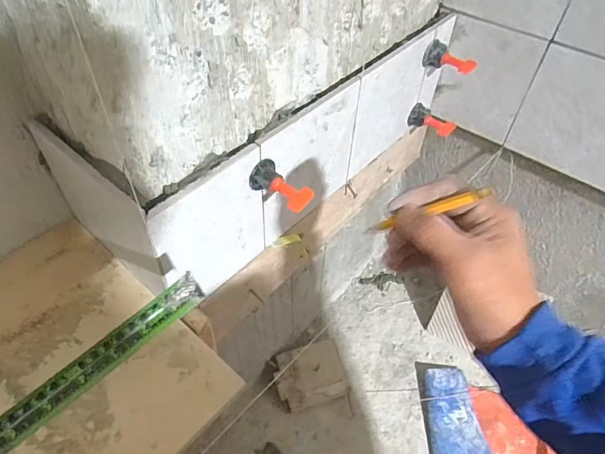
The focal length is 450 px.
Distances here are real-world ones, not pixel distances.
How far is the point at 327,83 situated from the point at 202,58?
0.179 metres

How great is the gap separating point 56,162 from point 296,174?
25.7 cm

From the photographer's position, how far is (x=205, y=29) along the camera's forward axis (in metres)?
0.319

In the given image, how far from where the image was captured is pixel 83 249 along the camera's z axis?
488 mm

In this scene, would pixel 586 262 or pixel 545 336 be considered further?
pixel 586 262

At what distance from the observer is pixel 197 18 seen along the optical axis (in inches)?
12.19

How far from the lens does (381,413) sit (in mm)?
777

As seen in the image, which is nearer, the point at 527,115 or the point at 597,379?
the point at 597,379

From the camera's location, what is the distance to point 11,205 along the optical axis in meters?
0.459

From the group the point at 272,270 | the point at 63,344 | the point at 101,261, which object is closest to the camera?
the point at 63,344

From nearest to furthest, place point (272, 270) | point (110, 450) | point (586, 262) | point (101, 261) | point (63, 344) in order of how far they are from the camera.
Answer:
point (110, 450)
point (63, 344)
point (101, 261)
point (272, 270)
point (586, 262)

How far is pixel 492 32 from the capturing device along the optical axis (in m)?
0.564

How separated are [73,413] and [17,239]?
21.7 cm

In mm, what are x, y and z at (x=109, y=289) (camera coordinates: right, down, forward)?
(-201, 65, 456)

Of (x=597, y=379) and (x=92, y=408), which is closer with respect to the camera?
(x=597, y=379)

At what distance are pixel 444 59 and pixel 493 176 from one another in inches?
8.40

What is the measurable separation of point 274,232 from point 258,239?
2.4 centimetres

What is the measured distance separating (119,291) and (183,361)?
10.6 cm

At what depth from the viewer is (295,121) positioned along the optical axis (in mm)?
426

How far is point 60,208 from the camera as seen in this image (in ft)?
1.644

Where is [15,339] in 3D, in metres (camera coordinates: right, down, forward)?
(-0.275, 0.108, 0.414)

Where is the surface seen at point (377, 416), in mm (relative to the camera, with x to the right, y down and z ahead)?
(125, 322, 775)

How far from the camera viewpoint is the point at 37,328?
0.424 m
